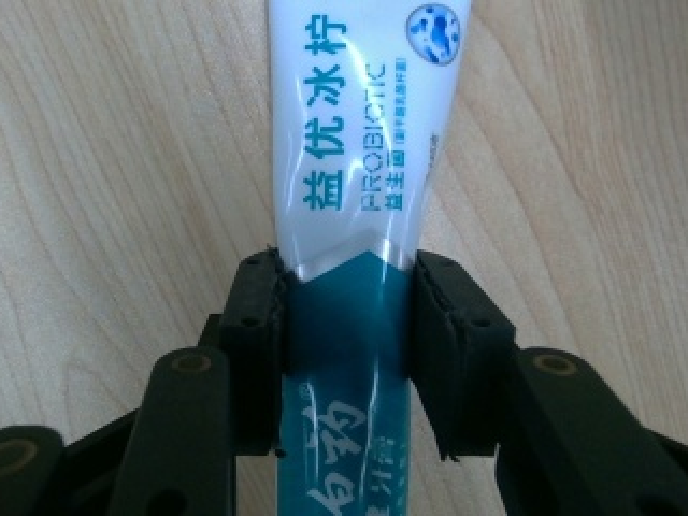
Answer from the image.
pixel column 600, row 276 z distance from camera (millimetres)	123
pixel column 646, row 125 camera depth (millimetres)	118
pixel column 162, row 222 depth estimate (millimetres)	107
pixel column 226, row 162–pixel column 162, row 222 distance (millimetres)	21
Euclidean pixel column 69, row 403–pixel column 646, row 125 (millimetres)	157
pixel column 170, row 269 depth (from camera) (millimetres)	109
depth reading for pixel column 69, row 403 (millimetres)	110
